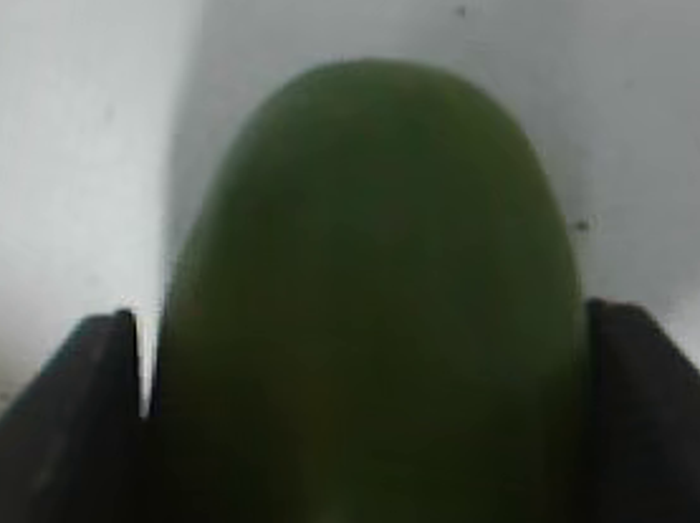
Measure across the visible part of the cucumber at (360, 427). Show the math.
True size ≈ 3.7 cm
Edge pixels: (153, 412), (582, 444)
Size in pixels = sqrt((582 - 153)^2 + (444 - 412)^2) = 430 px
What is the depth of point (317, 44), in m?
0.132
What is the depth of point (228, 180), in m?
0.116
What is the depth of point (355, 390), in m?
0.100
